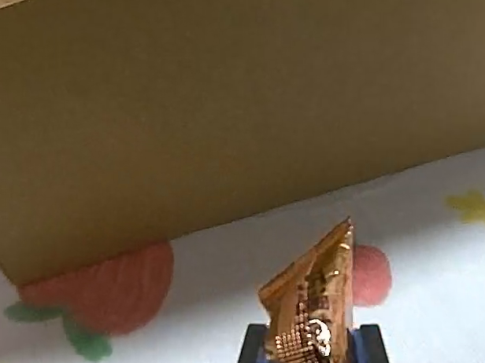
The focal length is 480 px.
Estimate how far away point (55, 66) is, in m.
0.13
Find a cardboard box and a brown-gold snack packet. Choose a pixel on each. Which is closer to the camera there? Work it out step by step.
Cardboard box: at (142, 64), depth ~ 14.4 cm
Brown-gold snack packet: at (309, 302), depth ~ 12.1 cm
Comparison: 12.1 < 14.4
Closer: brown-gold snack packet
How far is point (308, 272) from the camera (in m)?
0.13
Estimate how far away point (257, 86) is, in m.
0.17
